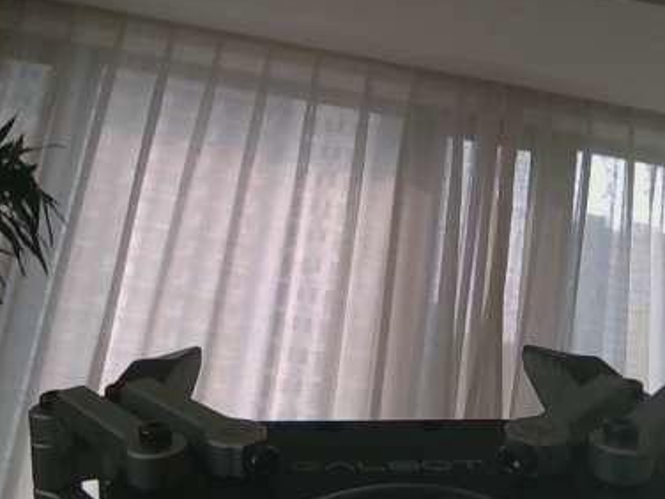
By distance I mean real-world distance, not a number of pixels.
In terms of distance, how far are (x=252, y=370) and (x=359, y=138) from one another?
3.038 feet

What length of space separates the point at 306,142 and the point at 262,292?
1.899 feet

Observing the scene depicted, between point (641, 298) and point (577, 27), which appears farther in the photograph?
point (641, 298)

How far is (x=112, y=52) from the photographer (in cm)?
256.0

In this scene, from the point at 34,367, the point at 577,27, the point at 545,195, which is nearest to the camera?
the point at 577,27

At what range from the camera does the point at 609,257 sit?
2.655 m

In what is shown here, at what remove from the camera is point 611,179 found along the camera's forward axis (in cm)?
271.4

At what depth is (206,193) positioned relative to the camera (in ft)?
8.196

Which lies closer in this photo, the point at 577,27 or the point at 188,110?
the point at 577,27

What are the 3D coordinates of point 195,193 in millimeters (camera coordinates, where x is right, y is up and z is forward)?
(-492, 203, 2494)

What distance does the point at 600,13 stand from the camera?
6.261 ft

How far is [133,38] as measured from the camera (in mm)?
2572

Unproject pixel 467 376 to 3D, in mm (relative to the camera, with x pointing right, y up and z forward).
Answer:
(475, -441, 2493)

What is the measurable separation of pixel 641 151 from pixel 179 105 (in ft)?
5.932

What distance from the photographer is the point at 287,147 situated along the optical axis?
2.560 m

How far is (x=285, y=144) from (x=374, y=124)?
1.127 feet

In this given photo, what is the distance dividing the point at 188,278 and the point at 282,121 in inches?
26.44

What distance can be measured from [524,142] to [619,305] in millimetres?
708

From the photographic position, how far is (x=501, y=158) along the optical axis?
2652 millimetres

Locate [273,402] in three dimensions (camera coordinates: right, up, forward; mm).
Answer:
(-201, -514, 2402)

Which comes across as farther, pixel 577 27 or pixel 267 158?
pixel 267 158

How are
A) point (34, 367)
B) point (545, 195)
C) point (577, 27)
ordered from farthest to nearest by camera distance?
point (545, 195) > point (34, 367) > point (577, 27)

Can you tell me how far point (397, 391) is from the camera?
8.044 ft
